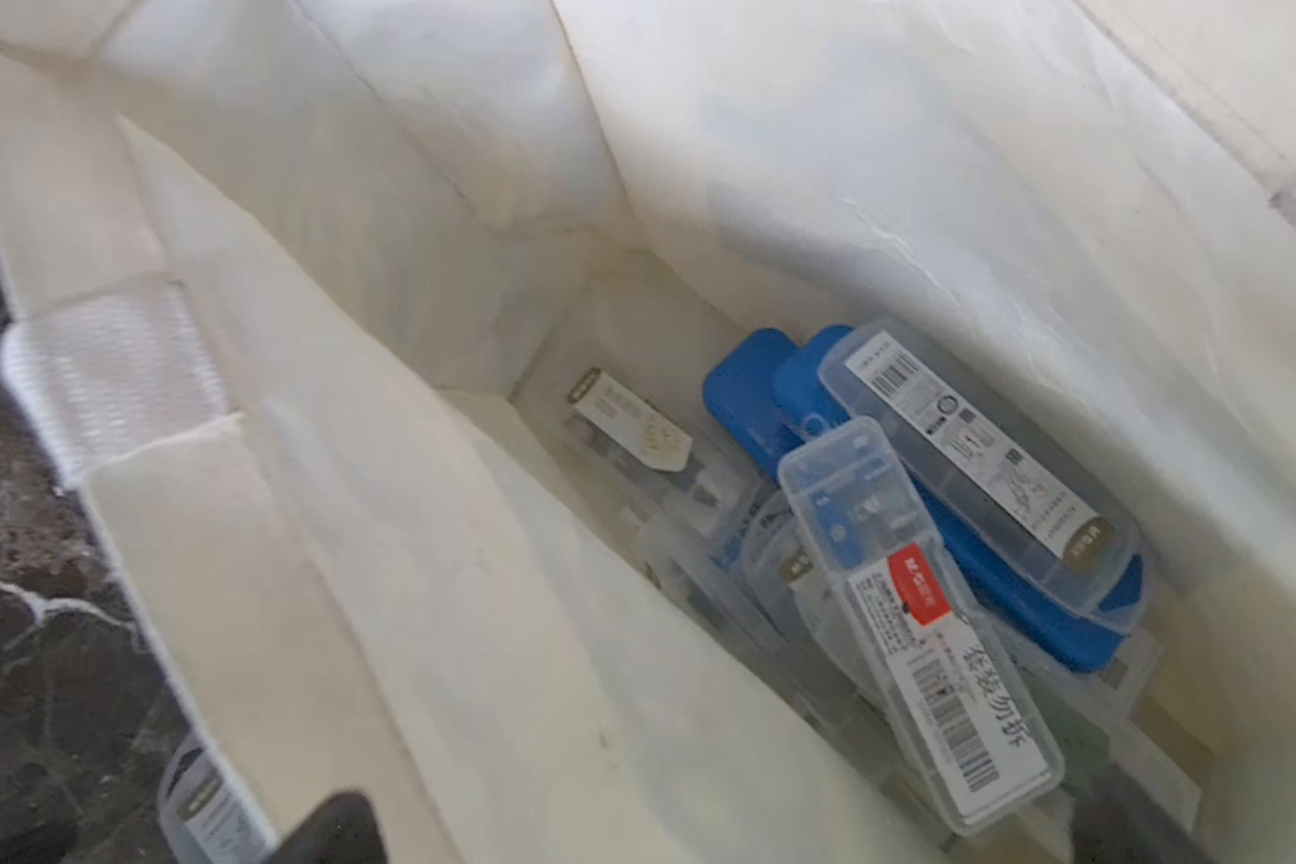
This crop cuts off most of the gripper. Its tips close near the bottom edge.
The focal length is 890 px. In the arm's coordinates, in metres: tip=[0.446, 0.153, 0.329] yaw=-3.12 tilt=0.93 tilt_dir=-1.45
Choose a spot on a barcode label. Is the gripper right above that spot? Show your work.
Barcode label: pixel (1062, 519)
Spot straight below the gripper: (799, 805)
Offset right in the picture ≈ 0.092 m
Offset up in the picture ≈ 0.085 m
Picture right, in the arm's axes = (cos(yaw), sin(yaw)) = (cos(-3.12), sin(-3.12)) = (-1.000, -0.022)
Picture up, in the arm's axes = (-sin(yaw), cos(yaw)) = (0.022, -1.000)
Move = offset right × picture right + offset up × picture up = 0.092 × (-1.000, -0.022) + 0.085 × (0.022, -1.000) = (-0.090, -0.087) m
New position = tip + move = (0.446, 0.153) + (-0.090, -0.087) = (0.356, 0.066) m
Length of the move = √((-0.090)² + (-0.087)²) = 0.125 m
Lined up (within 0.02 m)? 0.125 ≥ 0.02, so no
